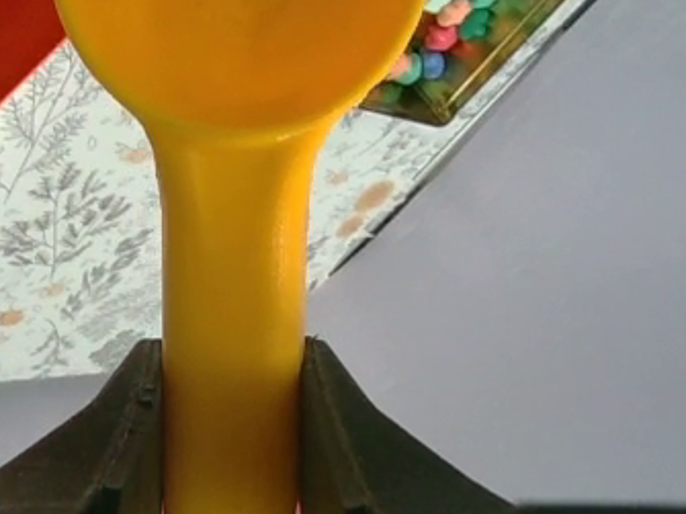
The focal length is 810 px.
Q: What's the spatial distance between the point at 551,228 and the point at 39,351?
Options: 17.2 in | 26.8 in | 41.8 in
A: 17.2 in
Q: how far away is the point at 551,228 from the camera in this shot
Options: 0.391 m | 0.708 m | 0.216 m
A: 0.708 m
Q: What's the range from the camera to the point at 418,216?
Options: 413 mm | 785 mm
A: 785 mm
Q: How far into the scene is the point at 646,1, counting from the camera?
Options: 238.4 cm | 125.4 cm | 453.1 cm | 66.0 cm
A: 66.0 cm
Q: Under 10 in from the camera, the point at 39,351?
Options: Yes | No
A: No
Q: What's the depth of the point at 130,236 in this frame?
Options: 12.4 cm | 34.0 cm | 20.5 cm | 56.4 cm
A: 56.4 cm
